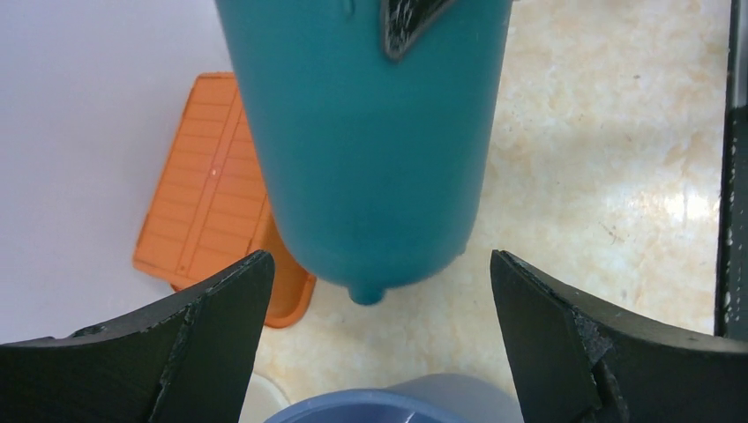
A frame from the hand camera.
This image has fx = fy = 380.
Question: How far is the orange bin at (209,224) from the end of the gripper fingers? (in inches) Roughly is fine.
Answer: 17in

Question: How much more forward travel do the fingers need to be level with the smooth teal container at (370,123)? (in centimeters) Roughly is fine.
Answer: 12cm

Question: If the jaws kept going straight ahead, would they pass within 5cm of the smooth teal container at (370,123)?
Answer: yep

